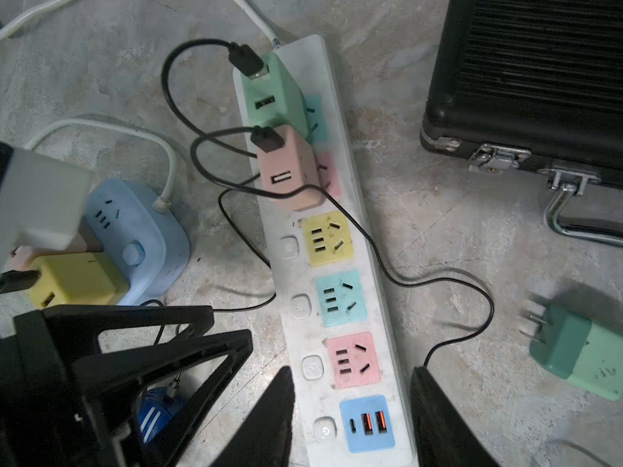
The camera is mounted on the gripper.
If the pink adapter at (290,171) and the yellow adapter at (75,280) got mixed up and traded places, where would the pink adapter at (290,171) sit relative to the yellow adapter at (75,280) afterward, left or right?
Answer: left
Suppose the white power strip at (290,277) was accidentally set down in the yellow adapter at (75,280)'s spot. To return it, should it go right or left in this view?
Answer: right
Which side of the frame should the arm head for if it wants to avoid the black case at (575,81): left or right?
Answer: left
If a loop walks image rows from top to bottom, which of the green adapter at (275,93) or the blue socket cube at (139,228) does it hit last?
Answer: the blue socket cube
